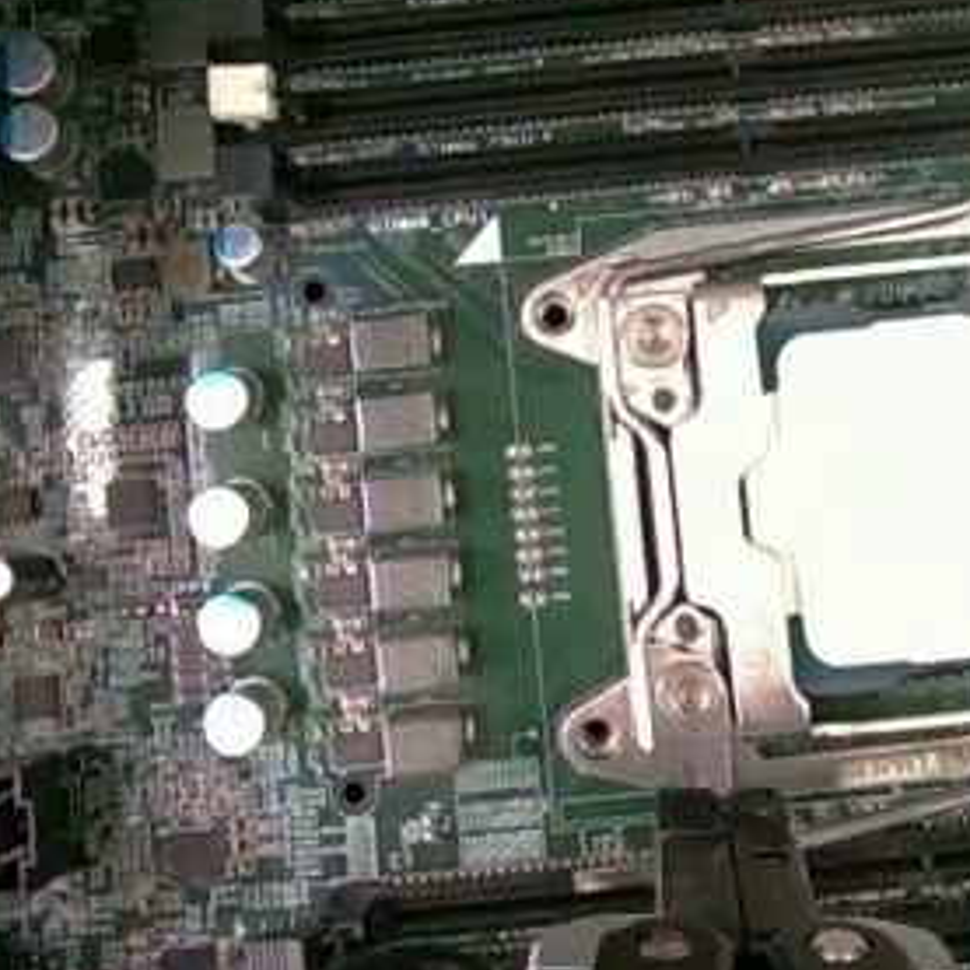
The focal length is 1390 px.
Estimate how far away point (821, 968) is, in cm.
10.9
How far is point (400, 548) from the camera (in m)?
0.18
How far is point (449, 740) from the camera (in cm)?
17.5
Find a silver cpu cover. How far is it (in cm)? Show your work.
Location: (926, 439)
Endpoints: (879, 210), (958, 775)
Span in pixels = √((958 − 879)² + (775 − 210)²) = 570 px
Real span ≈ 7.5 cm
Distance from the camera = focal length × real span / span in pixels = 1390 × 7.5 / 570 = 18.3 cm
